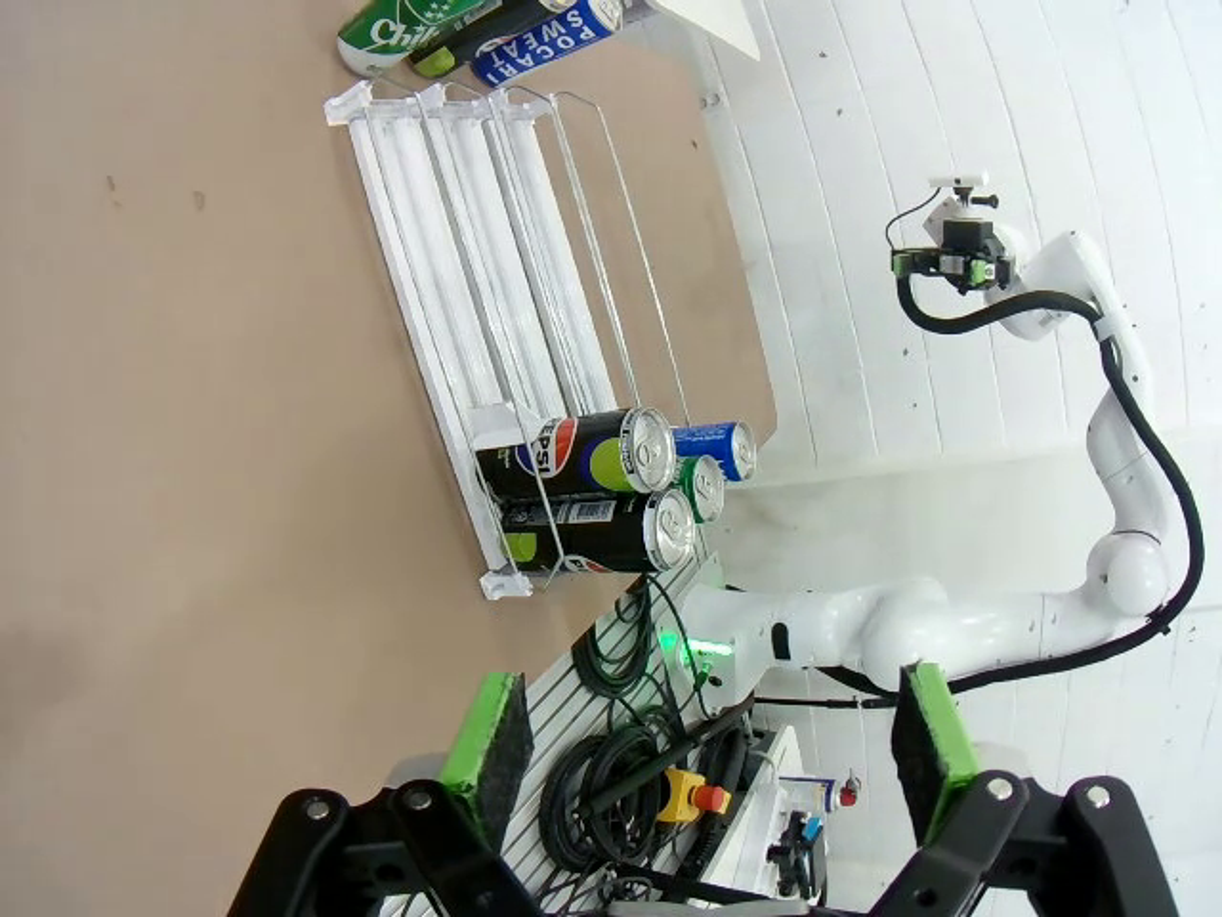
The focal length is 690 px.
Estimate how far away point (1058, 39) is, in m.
1.292
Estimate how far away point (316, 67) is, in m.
0.394
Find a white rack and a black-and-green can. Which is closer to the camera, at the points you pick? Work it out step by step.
White rack: pixel (464, 205), depth: about 50.5 cm
Black-and-green can: pixel (617, 449), depth: about 41.9 cm
Comparison: 41.9 < 50.5
Closer to the camera: black-and-green can
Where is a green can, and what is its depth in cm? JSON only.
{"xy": [388, 29], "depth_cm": 38.2}
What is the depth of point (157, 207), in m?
0.306
